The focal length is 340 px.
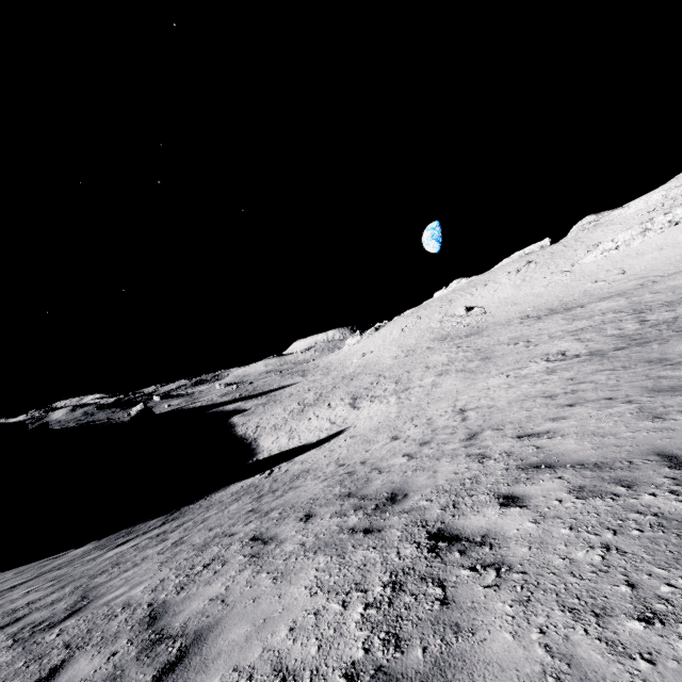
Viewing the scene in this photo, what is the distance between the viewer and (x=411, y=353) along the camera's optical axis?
50.2m

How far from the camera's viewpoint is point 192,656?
338cm

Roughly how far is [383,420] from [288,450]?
9.05 metres

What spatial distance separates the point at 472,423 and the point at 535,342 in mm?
17386

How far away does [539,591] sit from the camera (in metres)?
2.63

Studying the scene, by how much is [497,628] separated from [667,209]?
5906 cm

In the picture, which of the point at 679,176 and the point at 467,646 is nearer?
the point at 467,646

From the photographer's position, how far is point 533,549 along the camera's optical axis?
3180 mm

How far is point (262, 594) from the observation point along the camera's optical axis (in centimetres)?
419

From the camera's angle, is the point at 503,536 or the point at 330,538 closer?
the point at 503,536

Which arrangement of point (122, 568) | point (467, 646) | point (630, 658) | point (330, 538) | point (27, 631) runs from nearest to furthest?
point (630, 658)
point (467, 646)
point (330, 538)
point (27, 631)
point (122, 568)

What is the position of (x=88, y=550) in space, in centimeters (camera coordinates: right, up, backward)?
(-1024, -851, -1385)

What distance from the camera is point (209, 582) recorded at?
5.17 meters

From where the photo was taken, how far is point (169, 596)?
5.17m

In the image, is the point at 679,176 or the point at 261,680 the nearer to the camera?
the point at 261,680

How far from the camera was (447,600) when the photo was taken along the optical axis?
2.89 m

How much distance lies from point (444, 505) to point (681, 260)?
43344mm

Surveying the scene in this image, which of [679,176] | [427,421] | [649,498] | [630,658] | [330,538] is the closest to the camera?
[630,658]

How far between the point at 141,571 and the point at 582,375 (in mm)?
13642

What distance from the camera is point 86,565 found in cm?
1041

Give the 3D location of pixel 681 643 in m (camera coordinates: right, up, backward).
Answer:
(1.93, -1.71, -1.93)

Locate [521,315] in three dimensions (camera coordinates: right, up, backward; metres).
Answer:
(23.09, 3.20, -43.59)

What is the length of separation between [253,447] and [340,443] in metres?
15.6
